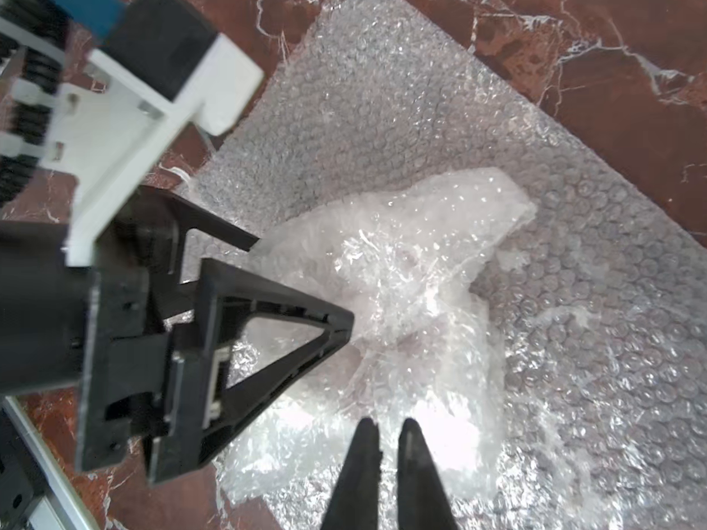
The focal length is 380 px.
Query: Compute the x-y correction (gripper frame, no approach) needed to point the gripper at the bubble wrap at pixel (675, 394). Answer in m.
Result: It's 0.163 m to the right and 0.091 m down in the gripper's frame.
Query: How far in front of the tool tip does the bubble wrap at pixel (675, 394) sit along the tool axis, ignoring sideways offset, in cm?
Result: Approx. 8.9 cm.
